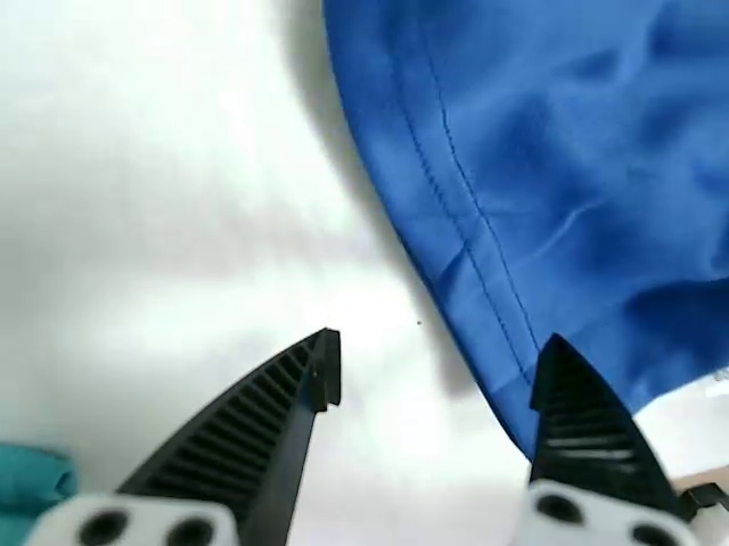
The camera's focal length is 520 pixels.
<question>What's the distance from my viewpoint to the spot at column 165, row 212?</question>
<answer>Approx. 12.4 cm</answer>
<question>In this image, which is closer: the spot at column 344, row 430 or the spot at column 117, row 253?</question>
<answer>The spot at column 117, row 253</answer>
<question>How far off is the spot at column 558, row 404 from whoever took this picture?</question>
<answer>Approx. 9.7 cm</answer>
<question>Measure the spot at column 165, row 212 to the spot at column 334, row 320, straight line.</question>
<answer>Approx. 5.4 cm</answer>
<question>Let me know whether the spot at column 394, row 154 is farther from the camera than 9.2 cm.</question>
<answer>Yes</answer>
